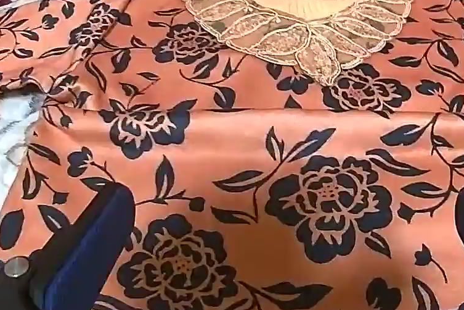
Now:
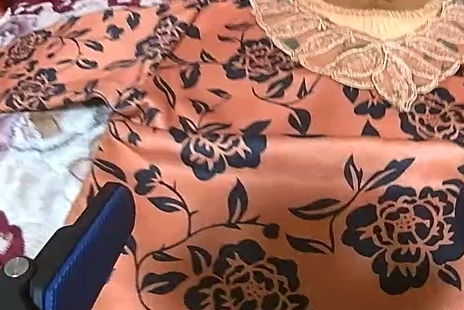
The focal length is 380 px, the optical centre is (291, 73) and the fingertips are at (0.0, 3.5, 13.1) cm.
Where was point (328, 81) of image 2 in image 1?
[253, 60]
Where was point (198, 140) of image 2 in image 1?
[126, 119]
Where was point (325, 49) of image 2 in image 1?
[251, 30]
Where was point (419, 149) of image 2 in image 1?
[340, 119]
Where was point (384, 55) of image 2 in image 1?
[308, 34]
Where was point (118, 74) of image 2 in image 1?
[52, 61]
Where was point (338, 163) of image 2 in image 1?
[260, 135]
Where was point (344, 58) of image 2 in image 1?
[269, 38]
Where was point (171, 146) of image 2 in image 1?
[101, 127]
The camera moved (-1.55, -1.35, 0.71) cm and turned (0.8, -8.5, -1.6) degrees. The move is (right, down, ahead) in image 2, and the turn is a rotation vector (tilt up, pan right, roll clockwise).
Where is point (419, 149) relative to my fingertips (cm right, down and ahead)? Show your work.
In image 1: (340, 119)
Lens distortion: too large to triangulate
Depth by eye ≈ 23.9 cm
Right of the camera ≈ 8.5 cm
Down from the camera ≈ 5.0 cm
Offset = (right, down, depth) − fingertips = (8.5, 5.0, 23.9) − (0.0, 3.5, 13.1) = (8.5, 1.5, 10.8) cm
Between the fingers? no
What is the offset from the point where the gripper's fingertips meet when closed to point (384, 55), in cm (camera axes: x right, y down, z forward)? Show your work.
In image 1: (308, 34)
Lens distortion: too large to triangulate
Depth by eye ≈ 34.1 cm
Right of the camera ≈ 8.5 cm
Down from the camera ≈ -1.7 cm
Offset = (right, down, depth) − fingertips = (8.5, -1.7, 34.1) − (0.0, 3.5, 13.1) = (8.5, -5.2, 21.0) cm
Between the fingers? no
